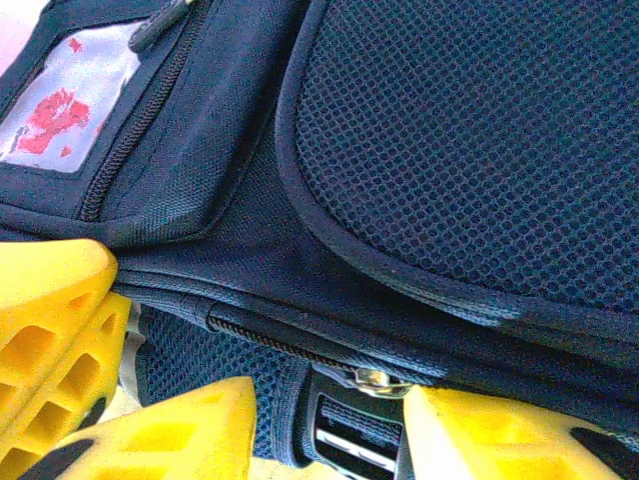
Now determine: the point at (268, 138) or the point at (547, 44), which is farther from the camera? Between the point at (268, 138) and the point at (547, 44), the object deeper in the scene is the point at (268, 138).
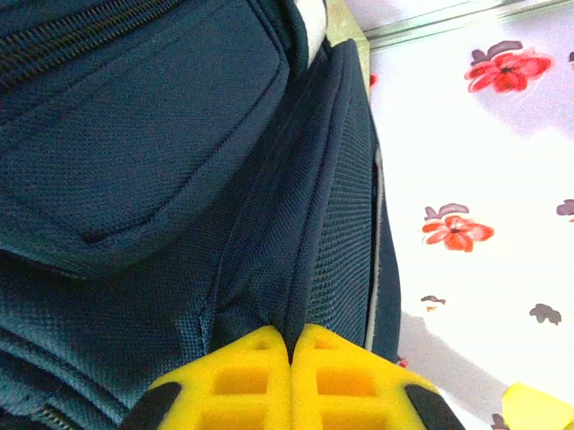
Now determine: the point at (186, 163) or the point at (417, 298), which is farther from the camera? Between the point at (186, 163) and the point at (417, 298), the object deeper in the scene is the point at (417, 298).
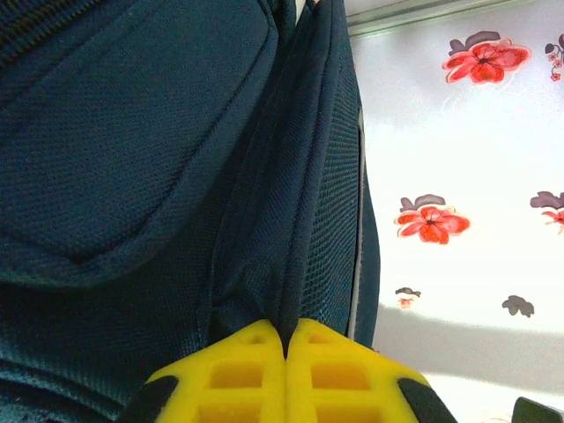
Now determine: the point at (191, 290) or the point at (477, 17), which is farther from the camera? Between the point at (191, 290) and the point at (477, 17), the object deeper in the scene is the point at (477, 17).
